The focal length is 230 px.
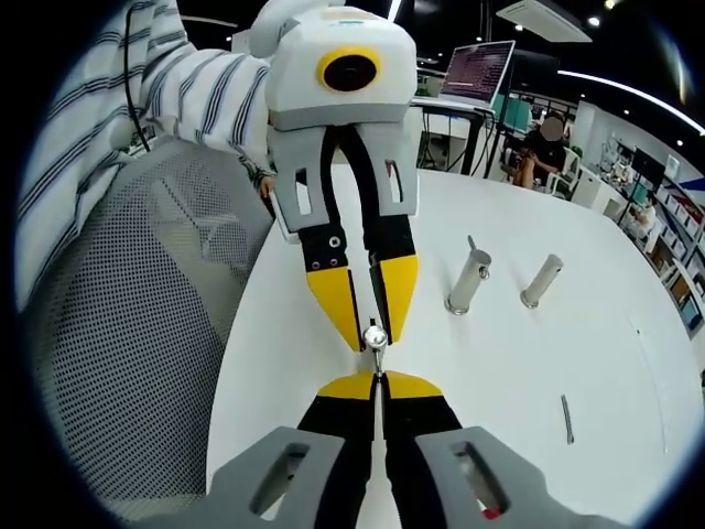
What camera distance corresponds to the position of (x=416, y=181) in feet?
0.405

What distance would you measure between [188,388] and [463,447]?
0.701 feet

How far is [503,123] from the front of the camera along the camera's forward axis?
1280 millimetres

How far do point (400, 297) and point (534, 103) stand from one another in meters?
5.548

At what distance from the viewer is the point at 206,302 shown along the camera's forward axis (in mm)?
194

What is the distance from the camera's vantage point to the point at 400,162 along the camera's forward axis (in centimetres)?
12.2

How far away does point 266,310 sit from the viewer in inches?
7.91

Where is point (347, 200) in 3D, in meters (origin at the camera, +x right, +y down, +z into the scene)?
(-0.032, -0.112, 0.362)

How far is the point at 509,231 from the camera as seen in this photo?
334 mm

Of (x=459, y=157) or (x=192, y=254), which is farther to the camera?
(x=459, y=157)

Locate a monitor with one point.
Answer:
(476, 68)

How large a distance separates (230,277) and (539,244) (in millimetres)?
461

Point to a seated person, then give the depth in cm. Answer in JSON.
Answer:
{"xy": [540, 154], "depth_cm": 155.5}

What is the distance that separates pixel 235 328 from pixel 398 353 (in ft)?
0.478

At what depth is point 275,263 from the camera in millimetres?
247

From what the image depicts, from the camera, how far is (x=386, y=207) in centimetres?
12.0

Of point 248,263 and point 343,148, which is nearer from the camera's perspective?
point 343,148

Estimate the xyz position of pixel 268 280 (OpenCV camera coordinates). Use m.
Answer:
(-0.104, 0.011, 0.228)

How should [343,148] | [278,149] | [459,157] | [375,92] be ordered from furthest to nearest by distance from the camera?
1. [459,157]
2. [343,148]
3. [278,149]
4. [375,92]
